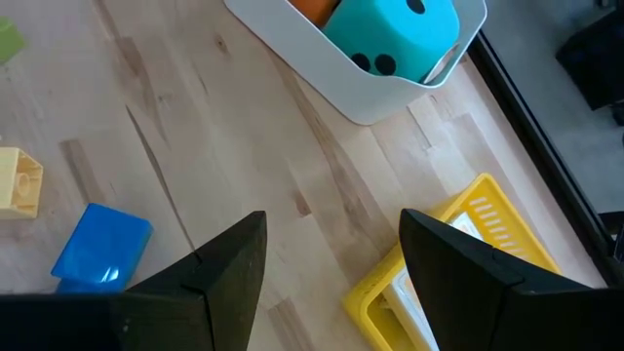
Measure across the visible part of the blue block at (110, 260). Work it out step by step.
True size ≈ 3.4 cm
Edges: (70, 240), (133, 272)
Size in the image = √((133 − 70)² + (272 − 240)²) = 71 px
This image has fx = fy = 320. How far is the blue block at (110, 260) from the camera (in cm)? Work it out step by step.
Distance from the camera = focal length × true size ÷ size in the image = 320 × 3.4 ÷ 71 = 15.3 cm
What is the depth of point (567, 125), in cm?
194.7
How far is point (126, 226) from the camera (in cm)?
16.7
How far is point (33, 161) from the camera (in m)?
0.175
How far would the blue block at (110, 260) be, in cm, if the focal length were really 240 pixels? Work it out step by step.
Distance from the camera = focal length × true size ÷ size in the image = 240 × 3.4 ÷ 71 = 11.5 cm
